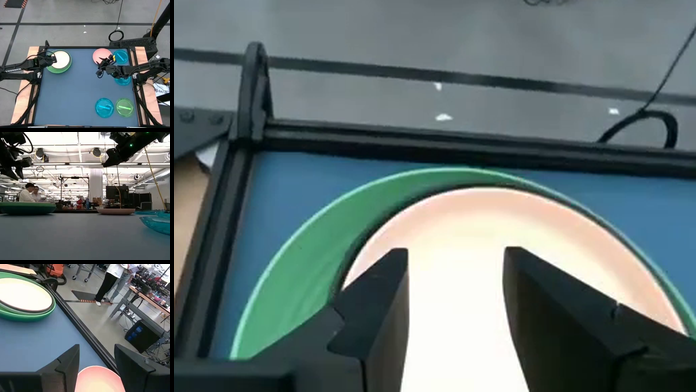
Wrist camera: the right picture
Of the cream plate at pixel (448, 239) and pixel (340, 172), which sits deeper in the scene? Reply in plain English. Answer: The farther one is pixel (340, 172).
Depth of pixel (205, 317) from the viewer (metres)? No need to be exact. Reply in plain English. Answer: 0.23 m.
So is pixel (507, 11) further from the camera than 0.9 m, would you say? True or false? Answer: true
